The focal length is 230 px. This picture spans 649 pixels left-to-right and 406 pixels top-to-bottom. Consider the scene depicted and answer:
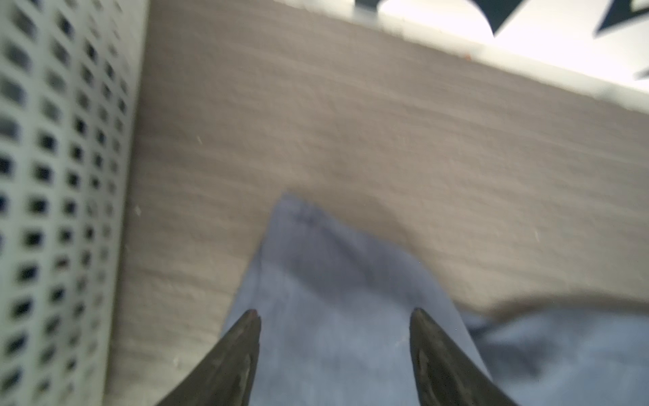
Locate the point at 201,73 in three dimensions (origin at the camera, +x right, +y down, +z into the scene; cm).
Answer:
(-8.7, -7.7, 15.4)

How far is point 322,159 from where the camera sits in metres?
0.153

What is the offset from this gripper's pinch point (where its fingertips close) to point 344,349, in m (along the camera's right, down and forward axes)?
(0.009, 0.036, 0.043)

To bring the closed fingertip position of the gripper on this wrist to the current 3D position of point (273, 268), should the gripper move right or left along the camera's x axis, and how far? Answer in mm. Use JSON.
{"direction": "left", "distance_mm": 34}

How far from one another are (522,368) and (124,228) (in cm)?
26.1

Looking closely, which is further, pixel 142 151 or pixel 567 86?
pixel 567 86

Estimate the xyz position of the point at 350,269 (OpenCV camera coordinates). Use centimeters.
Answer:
(1.3, 4.3, 14.3)

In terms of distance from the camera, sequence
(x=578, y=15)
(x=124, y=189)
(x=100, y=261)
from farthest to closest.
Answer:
(x=578, y=15) > (x=124, y=189) > (x=100, y=261)

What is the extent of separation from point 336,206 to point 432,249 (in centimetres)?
6.9

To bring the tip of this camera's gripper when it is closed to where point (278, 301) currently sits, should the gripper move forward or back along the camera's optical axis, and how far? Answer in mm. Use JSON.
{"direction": "forward", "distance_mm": 44}

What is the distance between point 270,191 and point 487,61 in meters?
0.189

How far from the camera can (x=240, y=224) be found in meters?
0.143

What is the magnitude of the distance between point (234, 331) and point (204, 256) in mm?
76

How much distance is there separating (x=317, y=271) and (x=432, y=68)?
0.524 feet

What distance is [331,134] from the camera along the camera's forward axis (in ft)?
0.510

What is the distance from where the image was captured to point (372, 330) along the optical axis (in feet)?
0.451

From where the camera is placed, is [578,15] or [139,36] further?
[578,15]

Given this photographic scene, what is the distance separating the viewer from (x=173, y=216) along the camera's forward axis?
140mm

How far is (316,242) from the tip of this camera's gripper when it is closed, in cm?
5.6

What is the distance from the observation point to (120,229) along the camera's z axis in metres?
0.129

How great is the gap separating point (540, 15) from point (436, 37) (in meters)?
0.079

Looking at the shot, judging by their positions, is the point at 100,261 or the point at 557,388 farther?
the point at 557,388

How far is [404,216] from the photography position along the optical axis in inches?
5.97

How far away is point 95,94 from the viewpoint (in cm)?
10.5

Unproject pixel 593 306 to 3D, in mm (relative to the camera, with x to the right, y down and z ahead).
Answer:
(177, 70, 153)

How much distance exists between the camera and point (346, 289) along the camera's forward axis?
0.139 metres

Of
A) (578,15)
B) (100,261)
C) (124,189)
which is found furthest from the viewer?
(578,15)
